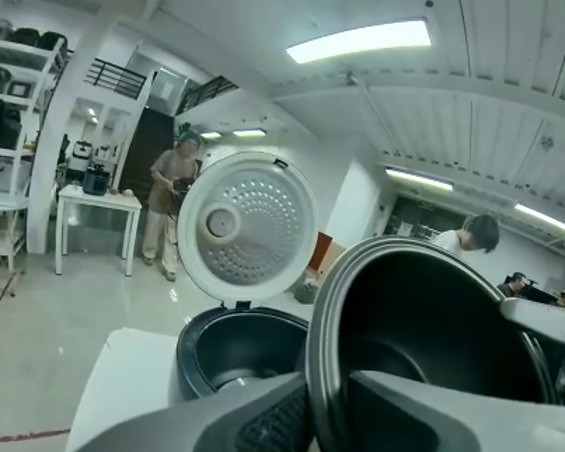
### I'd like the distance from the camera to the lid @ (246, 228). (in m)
Around 0.374 m.

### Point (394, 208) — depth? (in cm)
Around 475.8 cm.

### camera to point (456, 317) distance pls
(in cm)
Around 13.0 cm.

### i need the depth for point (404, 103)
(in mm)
Around 2159 mm.

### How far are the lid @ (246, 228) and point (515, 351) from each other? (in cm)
Around 39.5 cm.

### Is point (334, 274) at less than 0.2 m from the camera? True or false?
True.

